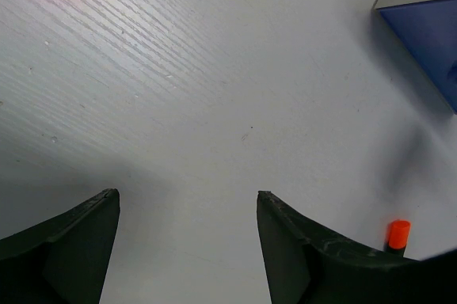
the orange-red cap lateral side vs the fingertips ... Right
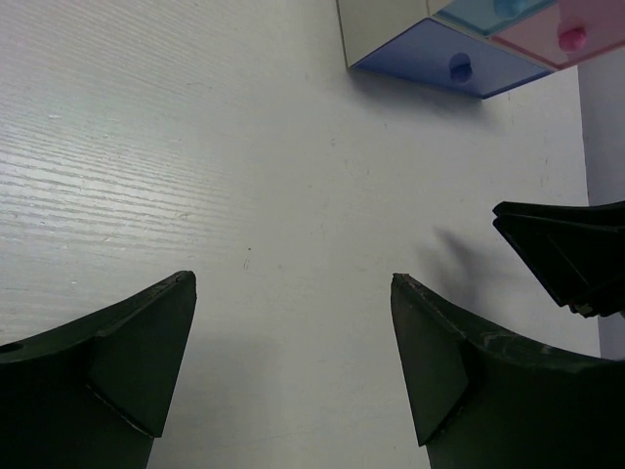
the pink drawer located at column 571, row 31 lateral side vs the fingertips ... Right
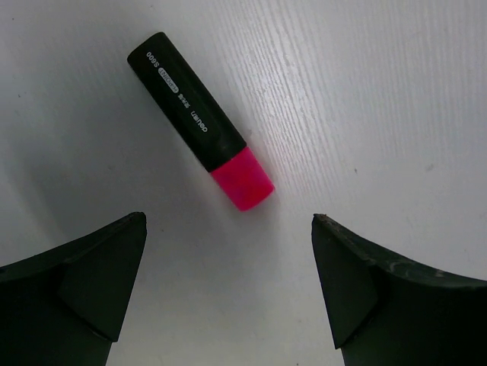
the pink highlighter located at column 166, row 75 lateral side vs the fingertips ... Left
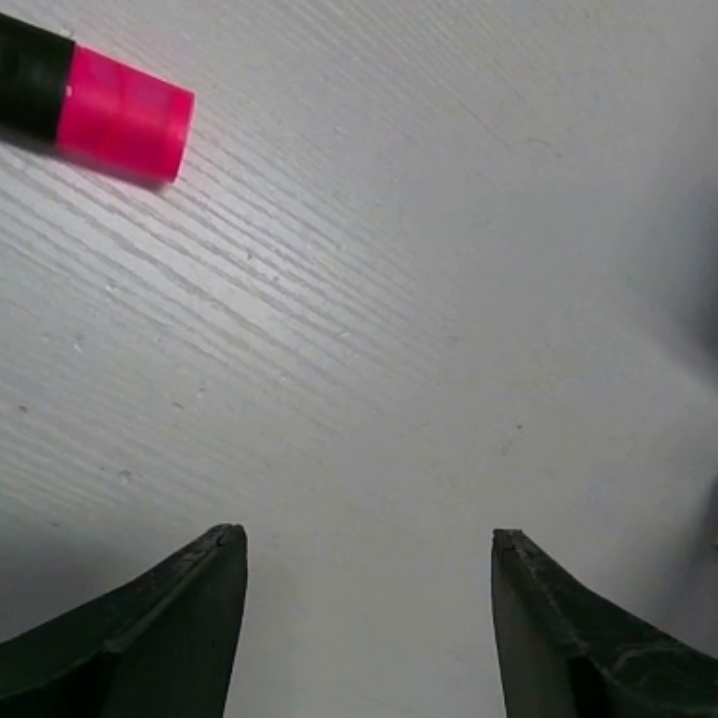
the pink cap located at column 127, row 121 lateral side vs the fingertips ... Left
